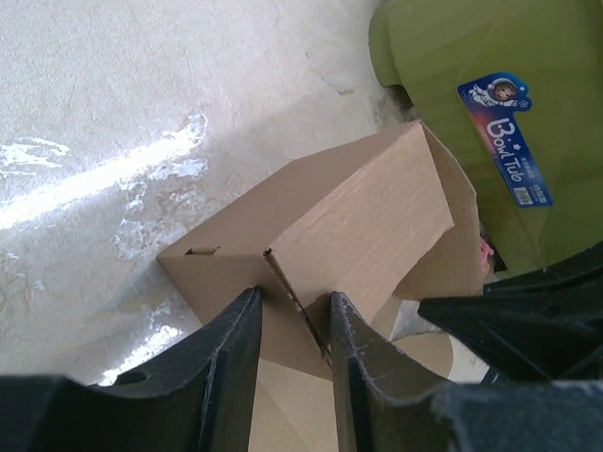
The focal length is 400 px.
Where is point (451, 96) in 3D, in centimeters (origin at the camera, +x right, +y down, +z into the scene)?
(10.9, -9.4, 28.5)

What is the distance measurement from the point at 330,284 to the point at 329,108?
0.583 feet

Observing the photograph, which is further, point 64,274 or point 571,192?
point 571,192

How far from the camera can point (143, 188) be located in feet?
0.676

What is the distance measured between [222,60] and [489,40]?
0.165m

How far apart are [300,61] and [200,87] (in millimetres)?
82

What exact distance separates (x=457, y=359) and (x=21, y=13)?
0.397 m

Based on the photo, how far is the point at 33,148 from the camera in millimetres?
178

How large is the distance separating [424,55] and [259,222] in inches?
7.72

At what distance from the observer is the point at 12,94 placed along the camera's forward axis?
0.576 ft

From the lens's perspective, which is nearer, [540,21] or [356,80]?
[540,21]

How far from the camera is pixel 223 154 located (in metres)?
0.235

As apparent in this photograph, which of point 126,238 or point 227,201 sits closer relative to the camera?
point 126,238

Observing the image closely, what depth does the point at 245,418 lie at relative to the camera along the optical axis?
0.349 feet

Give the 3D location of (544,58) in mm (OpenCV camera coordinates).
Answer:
(143, -99, 228)

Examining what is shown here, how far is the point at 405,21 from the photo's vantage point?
284mm

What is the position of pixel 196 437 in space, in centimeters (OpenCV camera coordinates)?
(-1.7, 3.4, 6.3)

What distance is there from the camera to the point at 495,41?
240 millimetres

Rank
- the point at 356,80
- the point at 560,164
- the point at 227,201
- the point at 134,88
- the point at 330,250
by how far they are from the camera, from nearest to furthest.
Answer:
the point at 330,250
the point at 134,88
the point at 227,201
the point at 560,164
the point at 356,80

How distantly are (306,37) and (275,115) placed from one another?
0.223ft

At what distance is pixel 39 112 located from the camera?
18.1 centimetres

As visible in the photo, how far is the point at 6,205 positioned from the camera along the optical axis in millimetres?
171

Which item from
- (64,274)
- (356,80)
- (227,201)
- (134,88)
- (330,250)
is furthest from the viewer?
(356,80)
